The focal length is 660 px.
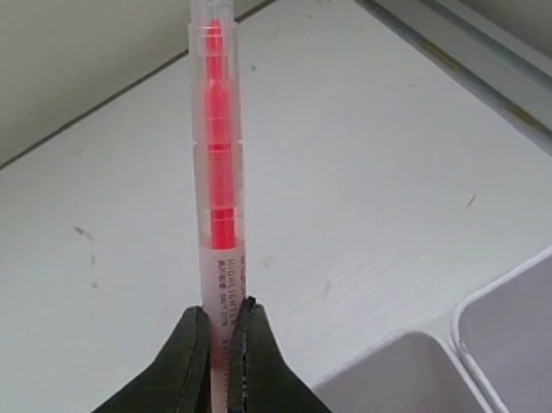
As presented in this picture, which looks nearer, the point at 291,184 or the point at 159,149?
the point at 291,184

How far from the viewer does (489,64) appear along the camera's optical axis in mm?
437

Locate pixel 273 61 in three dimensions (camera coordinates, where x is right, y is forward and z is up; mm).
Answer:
(-2, 497, 108)

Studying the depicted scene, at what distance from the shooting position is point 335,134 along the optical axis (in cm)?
42.9

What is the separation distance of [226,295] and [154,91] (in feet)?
1.342

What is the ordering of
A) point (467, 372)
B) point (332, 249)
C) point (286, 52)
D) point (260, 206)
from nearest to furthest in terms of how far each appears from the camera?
point (467, 372) → point (332, 249) → point (260, 206) → point (286, 52)

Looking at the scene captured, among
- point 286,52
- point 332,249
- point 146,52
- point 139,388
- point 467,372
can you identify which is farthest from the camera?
point 146,52

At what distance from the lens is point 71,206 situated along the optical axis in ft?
1.538

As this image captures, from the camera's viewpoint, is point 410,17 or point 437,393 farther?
point 410,17

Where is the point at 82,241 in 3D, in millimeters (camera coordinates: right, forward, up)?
(-131, 443, -24)

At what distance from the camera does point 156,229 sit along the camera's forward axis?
0.428 metres

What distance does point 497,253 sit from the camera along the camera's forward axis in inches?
13.39

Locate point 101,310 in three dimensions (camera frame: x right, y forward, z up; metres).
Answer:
(-0.108, 0.401, -0.064)

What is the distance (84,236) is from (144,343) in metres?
0.107

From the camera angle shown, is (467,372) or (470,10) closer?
(467,372)

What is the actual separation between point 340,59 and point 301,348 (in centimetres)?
22.3

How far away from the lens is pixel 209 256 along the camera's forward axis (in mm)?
136

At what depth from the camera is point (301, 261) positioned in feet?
1.234

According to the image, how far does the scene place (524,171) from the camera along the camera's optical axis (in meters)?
0.363

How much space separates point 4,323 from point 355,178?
24.3cm

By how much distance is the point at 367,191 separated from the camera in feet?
1.288

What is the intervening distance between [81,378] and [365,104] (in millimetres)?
246

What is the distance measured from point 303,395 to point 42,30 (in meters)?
0.464
